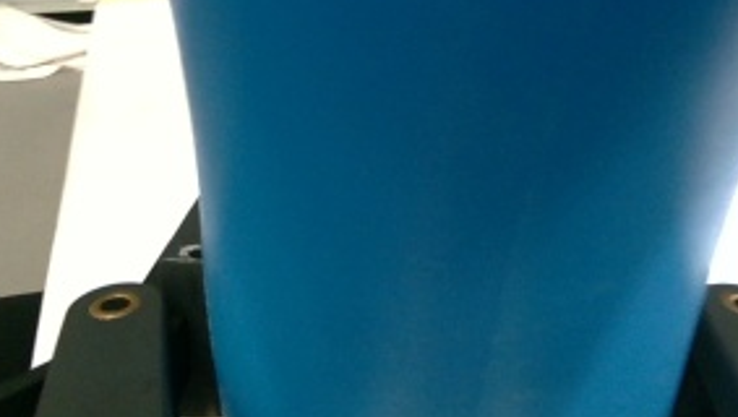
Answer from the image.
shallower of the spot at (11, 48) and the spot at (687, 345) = The spot at (687, 345)
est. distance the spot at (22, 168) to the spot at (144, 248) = 128.7 cm
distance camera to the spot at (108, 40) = 42.7 cm
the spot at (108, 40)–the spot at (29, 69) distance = 145.9 cm
